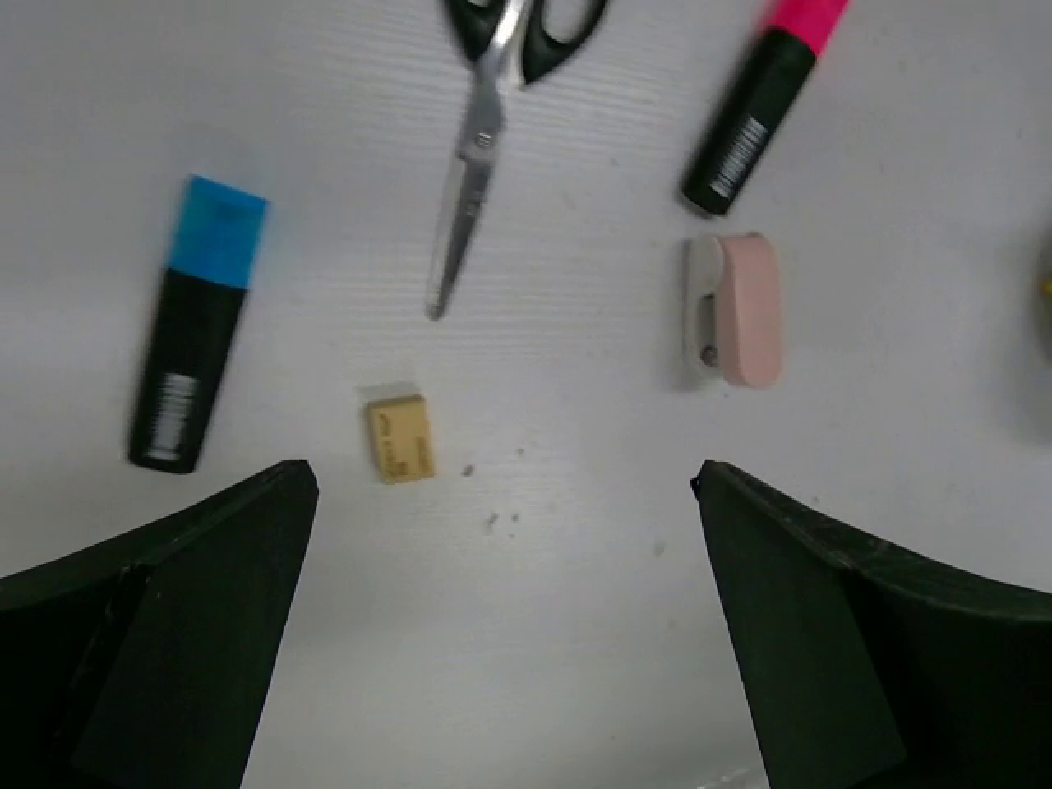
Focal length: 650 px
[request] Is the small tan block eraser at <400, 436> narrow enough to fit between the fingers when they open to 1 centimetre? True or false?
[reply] False.
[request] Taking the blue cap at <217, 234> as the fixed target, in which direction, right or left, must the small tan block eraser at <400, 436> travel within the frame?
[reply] Left.
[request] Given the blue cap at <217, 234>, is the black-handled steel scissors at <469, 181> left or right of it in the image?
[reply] Right.
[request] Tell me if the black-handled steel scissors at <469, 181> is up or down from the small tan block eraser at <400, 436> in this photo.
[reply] Up.
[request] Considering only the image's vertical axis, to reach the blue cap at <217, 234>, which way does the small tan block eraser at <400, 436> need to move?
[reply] Up.
